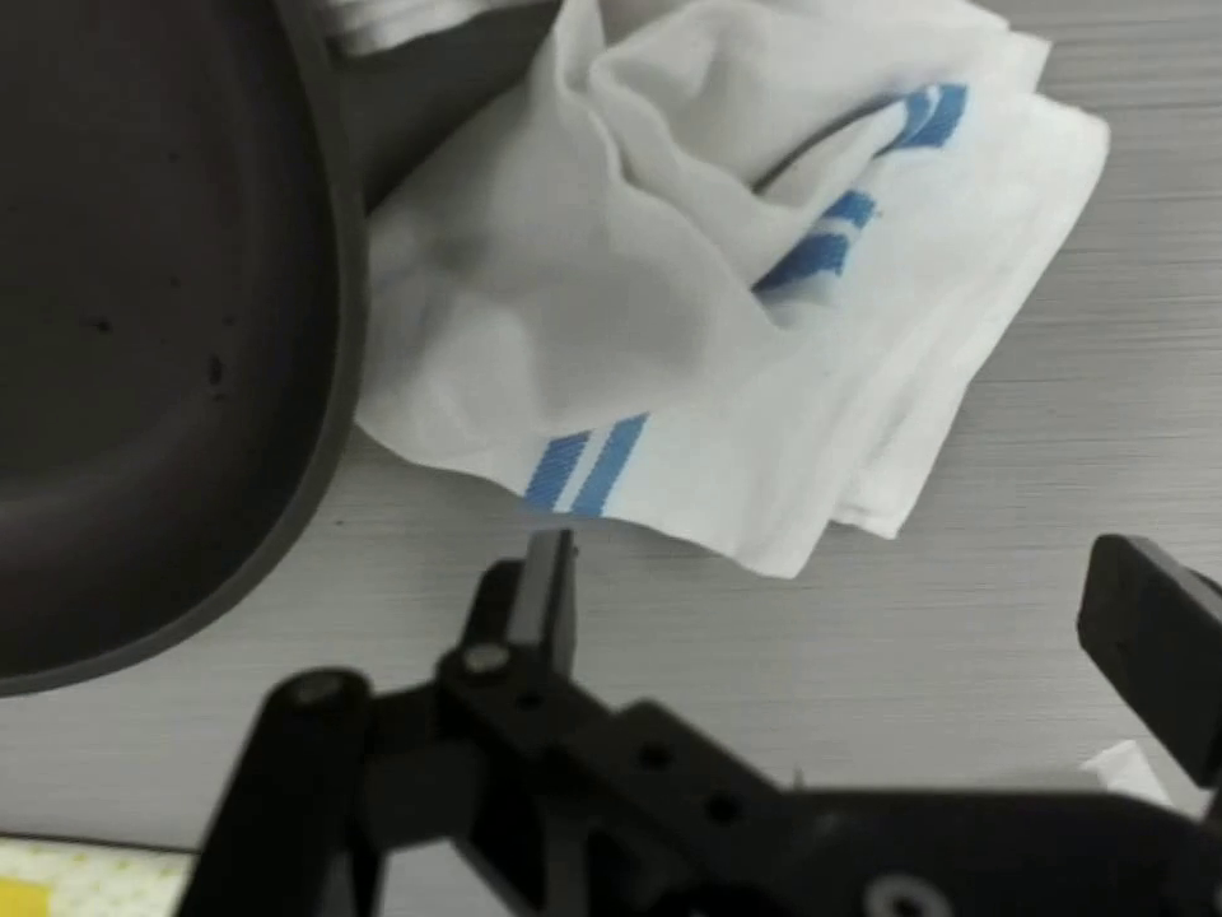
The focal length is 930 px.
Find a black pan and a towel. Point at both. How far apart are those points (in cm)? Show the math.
Black pan: pixel (103, 240), depth ≈ 26.1 cm
Towel: pixel (714, 252), depth ≈ 23.9 cm
Difference across the image ≈ 17.0 cm
Depth difference = 26.1 − 23.9 = 2.2 cm
Distance = √(difference across the image² + depth difference²) = √(17.0² + 2.2²) = 17.1 cm
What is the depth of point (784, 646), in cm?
34.8
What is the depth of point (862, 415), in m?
0.292
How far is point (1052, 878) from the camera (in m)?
0.085
